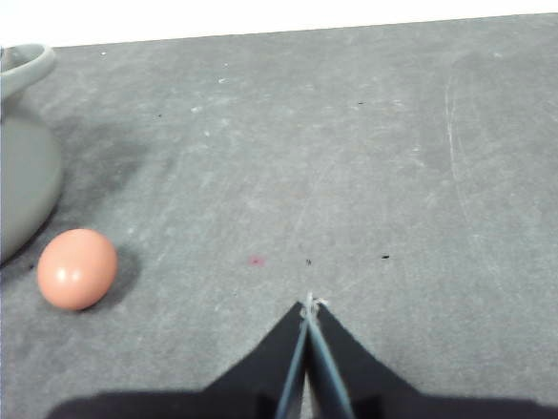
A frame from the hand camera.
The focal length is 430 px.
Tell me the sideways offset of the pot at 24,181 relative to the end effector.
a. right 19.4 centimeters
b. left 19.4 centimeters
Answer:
b
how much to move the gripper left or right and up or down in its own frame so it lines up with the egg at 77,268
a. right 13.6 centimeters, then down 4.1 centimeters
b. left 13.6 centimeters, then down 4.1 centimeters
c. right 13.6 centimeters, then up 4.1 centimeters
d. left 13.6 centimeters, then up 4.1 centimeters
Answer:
b
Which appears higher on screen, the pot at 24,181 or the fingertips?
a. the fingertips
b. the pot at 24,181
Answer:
b
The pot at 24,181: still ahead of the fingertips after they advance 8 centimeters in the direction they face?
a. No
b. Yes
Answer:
b
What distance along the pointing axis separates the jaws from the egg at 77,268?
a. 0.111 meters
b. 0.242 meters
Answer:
a
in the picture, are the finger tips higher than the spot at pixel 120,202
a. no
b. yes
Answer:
a
